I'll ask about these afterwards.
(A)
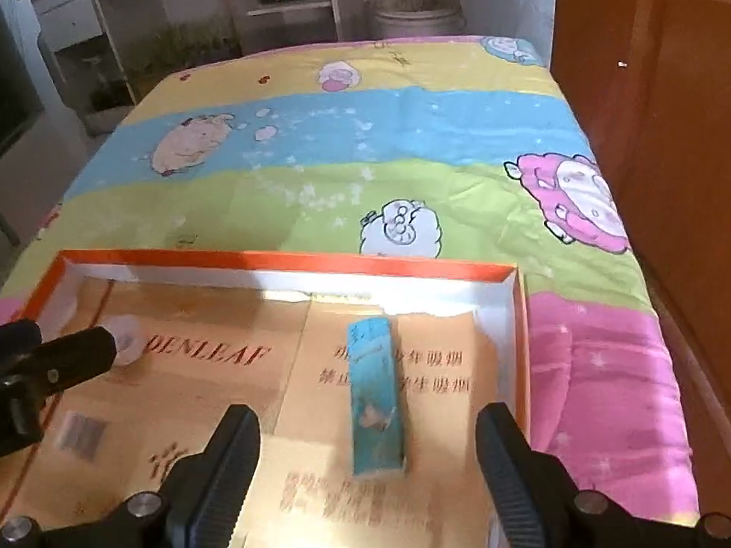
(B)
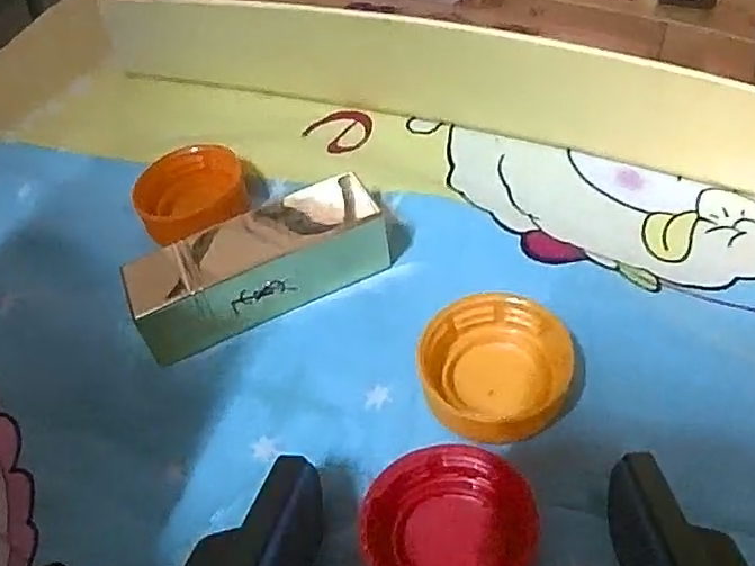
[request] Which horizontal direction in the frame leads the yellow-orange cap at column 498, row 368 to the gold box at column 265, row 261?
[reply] Left
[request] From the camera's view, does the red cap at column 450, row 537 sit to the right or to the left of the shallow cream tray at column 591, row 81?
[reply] Left
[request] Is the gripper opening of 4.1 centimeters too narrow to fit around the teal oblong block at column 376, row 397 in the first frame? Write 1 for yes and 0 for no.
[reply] 0
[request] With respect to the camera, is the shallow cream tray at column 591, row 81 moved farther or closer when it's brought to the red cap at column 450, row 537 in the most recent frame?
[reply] Closer
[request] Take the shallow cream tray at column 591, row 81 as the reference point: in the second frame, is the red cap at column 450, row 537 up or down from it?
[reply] Down
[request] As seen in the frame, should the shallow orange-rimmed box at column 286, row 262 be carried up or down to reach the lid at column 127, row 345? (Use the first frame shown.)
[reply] Down
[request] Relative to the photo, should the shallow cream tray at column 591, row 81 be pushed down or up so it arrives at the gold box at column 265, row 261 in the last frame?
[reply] Down
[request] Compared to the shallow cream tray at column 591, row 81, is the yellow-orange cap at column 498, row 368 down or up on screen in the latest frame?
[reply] Down
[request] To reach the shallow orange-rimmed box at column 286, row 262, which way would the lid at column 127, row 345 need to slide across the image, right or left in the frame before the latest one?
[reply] Right
